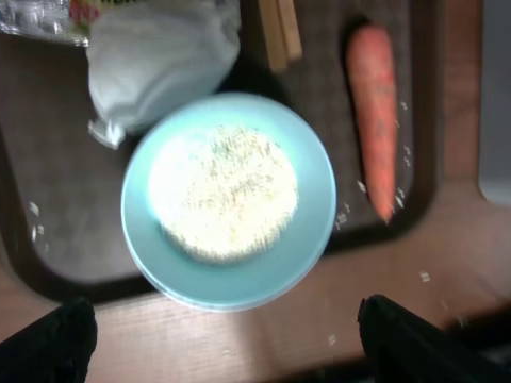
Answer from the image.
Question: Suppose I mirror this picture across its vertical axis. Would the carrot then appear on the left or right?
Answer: left

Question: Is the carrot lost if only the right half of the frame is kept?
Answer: no

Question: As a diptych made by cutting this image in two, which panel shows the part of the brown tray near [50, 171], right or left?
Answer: left

